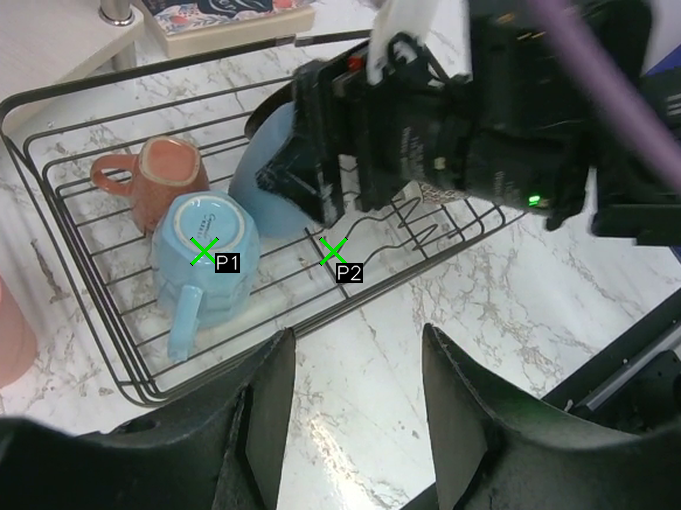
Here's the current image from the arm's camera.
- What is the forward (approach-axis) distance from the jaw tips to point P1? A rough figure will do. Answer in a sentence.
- To be level with point P1, the gripper must still advance 13 cm.
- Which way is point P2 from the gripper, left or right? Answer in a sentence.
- The lateral correction needed for point P2 is to the left.
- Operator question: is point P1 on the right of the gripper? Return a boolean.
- False
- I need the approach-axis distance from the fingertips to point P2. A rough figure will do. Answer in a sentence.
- The approach-axis offset between the TCP and point P2 is 26 cm.
